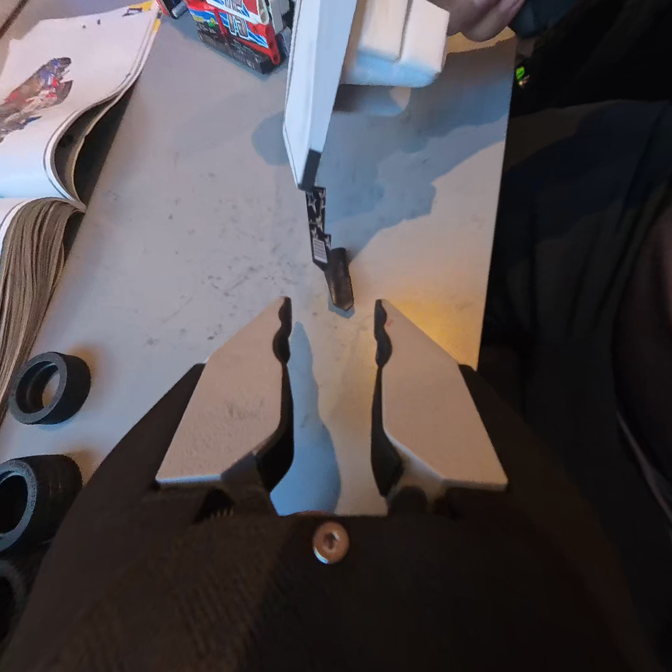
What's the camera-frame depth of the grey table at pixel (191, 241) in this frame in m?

The estimated depth of the grey table at pixel (191, 241) from the camera is 0.204 m.

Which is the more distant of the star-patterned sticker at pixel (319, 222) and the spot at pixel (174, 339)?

As for the star-patterned sticker at pixel (319, 222) and the spot at pixel (174, 339), the farther away is the spot at pixel (174, 339).

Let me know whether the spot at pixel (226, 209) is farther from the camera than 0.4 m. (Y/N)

N.

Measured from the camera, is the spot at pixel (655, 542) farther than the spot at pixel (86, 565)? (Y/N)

Y.

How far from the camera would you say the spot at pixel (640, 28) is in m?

From where the picture was taken, the spot at pixel (640, 28) is about 0.511 m away.

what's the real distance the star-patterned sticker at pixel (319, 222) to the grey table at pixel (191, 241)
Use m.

The estimated distance from the grey table at pixel (191, 241) to the star-patterned sticker at pixel (319, 222) is 0.114 m.

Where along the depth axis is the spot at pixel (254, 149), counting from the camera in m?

The estimated depth of the spot at pixel (254, 149) from the camera is 0.216 m.

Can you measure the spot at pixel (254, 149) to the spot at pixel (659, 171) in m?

The spot at pixel (254, 149) and the spot at pixel (659, 171) are 0.308 m apart.

